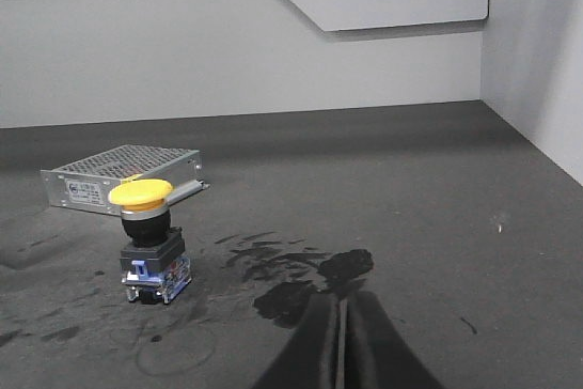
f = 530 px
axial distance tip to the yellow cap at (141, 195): 8 in
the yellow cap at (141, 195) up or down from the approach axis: down
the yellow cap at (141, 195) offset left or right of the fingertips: left 5 in
